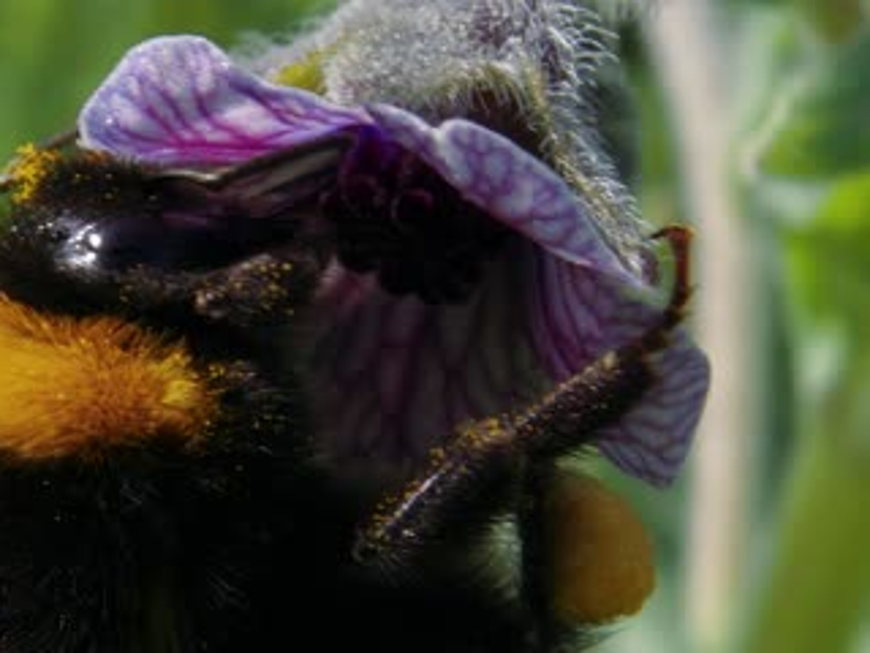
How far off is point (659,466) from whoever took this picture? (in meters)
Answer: roughly 0.061 m
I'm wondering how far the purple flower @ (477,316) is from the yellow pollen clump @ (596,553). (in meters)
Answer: roughly 0.006 m
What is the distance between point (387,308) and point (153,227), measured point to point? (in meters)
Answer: roughly 0.009 m
